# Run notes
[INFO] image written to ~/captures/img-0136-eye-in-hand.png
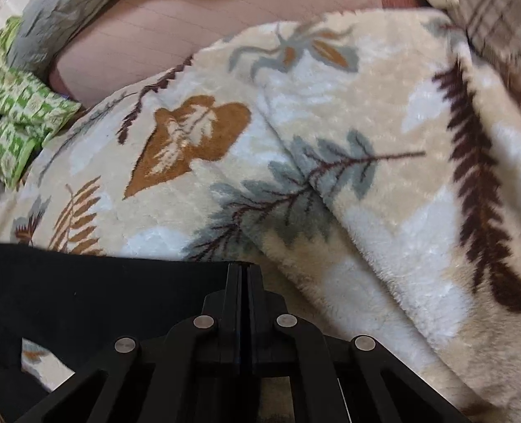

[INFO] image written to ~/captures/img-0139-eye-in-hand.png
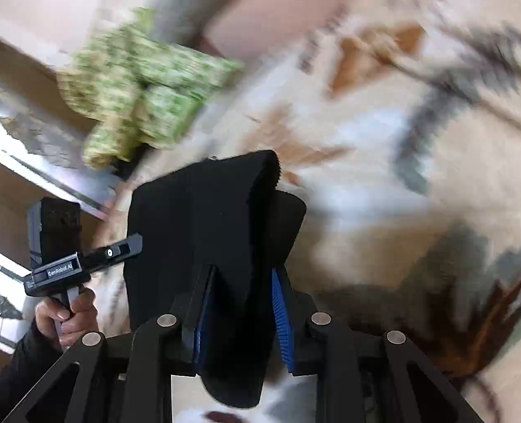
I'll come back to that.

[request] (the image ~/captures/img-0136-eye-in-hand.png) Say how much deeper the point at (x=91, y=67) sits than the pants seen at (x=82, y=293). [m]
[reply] 0.185 m
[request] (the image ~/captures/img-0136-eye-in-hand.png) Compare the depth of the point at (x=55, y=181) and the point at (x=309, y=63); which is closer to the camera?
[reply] the point at (x=309, y=63)
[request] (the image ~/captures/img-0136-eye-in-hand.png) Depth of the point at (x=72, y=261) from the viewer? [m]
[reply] 0.193 m
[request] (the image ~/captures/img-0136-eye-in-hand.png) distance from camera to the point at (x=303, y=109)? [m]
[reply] 0.183 m
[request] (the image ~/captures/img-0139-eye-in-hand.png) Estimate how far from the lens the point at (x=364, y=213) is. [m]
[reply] 0.159 m
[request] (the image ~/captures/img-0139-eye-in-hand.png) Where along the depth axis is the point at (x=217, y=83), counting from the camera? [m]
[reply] 0.483 m
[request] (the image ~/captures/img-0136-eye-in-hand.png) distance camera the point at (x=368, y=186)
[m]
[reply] 0.140 m
